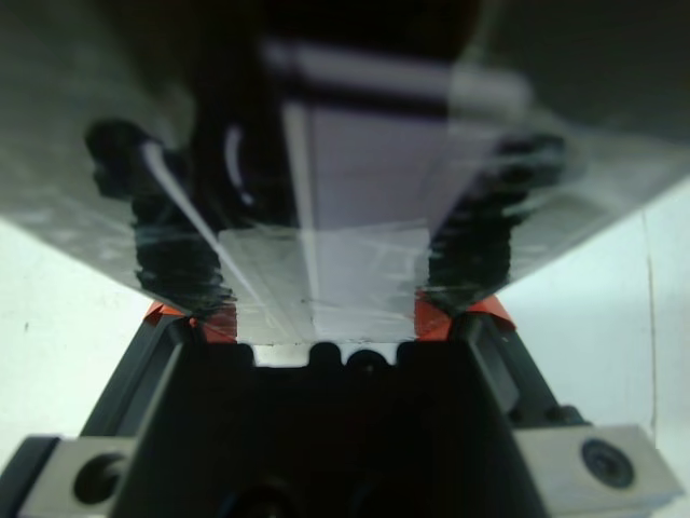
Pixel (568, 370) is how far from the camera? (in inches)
Depth: 6.2 inches.
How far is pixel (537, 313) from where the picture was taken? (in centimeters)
About 15.7 centimeters.
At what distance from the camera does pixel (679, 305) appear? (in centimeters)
Its depth is about 16.9 centimeters.
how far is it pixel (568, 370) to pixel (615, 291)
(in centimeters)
That's roughly 5.0 centimeters.
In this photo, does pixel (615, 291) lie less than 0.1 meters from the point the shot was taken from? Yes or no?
no
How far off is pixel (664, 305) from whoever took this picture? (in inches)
Roughly 6.6 inches from the viewpoint.
